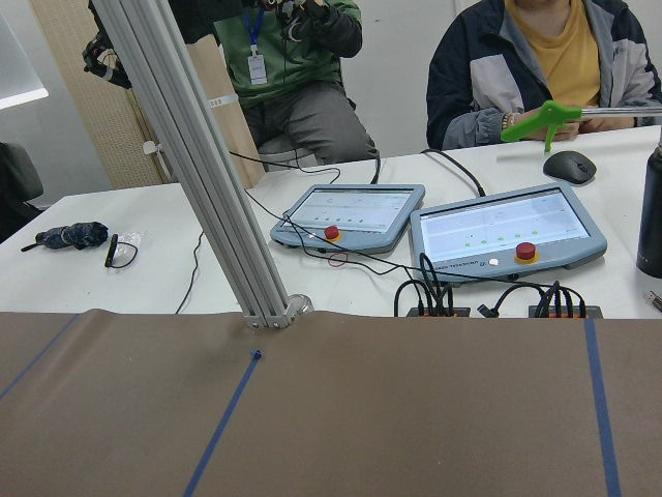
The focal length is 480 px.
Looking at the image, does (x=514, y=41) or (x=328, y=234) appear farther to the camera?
(x=514, y=41)

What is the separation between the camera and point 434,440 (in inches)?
18.71

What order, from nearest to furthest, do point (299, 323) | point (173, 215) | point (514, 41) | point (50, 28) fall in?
point (299, 323) → point (514, 41) → point (173, 215) → point (50, 28)

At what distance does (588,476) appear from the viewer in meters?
0.41

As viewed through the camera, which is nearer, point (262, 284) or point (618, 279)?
point (262, 284)

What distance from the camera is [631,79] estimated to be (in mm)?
1244

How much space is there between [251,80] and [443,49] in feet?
1.99

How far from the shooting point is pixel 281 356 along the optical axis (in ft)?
2.05

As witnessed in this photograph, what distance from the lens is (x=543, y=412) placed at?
1.539 feet

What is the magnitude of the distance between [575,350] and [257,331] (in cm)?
40.2

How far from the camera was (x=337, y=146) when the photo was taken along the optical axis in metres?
1.39

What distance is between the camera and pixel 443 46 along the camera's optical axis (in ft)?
4.34

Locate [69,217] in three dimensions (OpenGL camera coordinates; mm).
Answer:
(-830, 92, -1512)

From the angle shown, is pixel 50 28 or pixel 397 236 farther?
pixel 50 28

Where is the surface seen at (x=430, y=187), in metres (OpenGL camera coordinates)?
(0.223, 0.133, -1.080)

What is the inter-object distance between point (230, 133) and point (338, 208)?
0.41 m

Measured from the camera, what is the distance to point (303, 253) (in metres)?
1.00

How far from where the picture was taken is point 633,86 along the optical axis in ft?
4.11

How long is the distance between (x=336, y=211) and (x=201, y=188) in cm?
52.6

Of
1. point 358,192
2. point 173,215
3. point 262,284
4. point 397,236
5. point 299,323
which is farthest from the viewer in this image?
point 173,215

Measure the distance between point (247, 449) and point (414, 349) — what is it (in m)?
0.22

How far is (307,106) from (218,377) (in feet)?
3.53

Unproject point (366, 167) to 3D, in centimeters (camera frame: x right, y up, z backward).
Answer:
(9.1, 21.0, -125.8)
